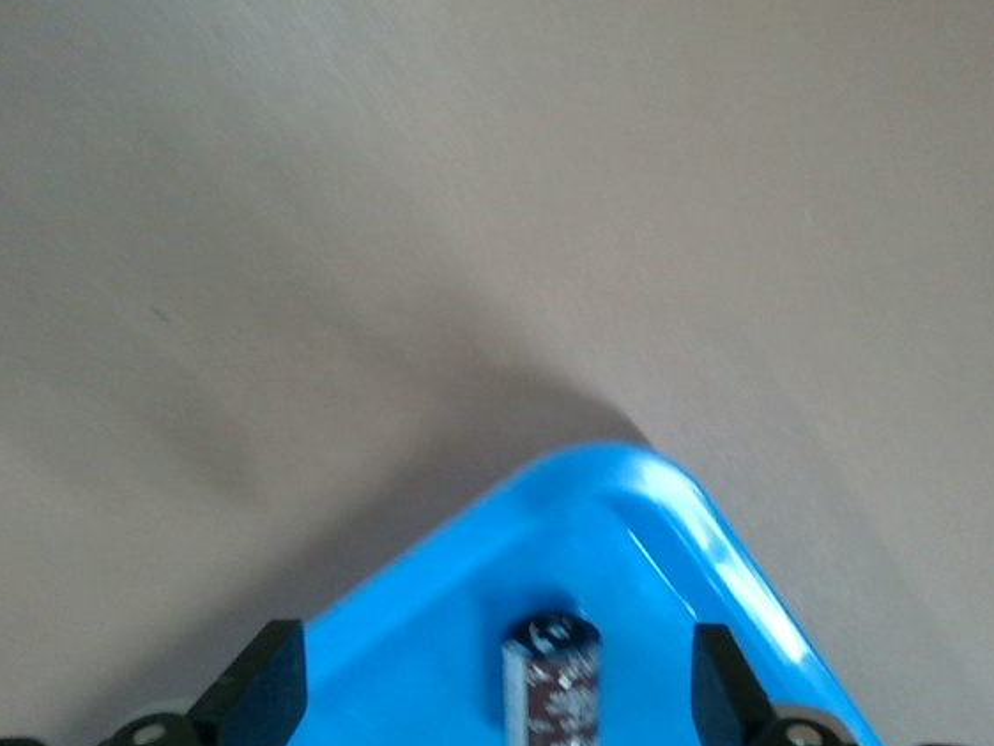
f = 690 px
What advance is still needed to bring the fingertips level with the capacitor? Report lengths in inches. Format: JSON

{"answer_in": 1.1}

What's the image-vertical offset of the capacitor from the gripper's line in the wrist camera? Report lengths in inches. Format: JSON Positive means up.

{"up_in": -1.0}

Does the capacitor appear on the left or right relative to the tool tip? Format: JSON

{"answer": "right"}

